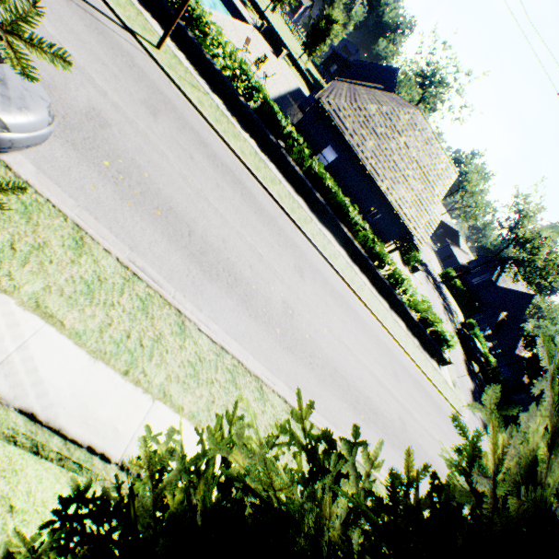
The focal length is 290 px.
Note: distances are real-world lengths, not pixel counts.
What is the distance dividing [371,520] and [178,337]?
567 cm

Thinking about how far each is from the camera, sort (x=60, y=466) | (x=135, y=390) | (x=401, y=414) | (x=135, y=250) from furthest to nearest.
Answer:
(x=401, y=414) > (x=135, y=250) > (x=135, y=390) > (x=60, y=466)

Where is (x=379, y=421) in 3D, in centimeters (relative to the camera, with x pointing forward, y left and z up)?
(1180, -400, -565)

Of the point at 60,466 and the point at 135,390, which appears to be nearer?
the point at 60,466

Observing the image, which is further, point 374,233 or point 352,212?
point 374,233

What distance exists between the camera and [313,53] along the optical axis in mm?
38575

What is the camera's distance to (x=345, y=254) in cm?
1834

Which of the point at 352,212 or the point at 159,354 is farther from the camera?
the point at 352,212

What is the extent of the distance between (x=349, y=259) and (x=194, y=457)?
17.6 metres

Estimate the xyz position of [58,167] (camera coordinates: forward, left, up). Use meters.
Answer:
(6.34, 4.81, 2.45)

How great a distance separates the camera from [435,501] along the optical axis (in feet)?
6.69

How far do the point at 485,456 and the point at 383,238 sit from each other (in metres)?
21.1

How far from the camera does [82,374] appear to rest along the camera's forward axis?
478 centimetres

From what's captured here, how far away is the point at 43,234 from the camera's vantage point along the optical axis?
5345 mm

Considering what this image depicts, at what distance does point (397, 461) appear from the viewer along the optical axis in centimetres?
1135

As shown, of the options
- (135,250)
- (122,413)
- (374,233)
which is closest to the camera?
(122,413)

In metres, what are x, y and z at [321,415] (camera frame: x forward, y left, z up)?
(9.19, -1.32, -4.24)

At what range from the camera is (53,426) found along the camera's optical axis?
421 cm

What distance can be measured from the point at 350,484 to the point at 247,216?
1020cm

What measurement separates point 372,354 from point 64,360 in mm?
12796

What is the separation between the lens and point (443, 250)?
243 ft

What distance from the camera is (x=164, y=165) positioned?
9118 mm

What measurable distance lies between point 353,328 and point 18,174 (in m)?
12.8
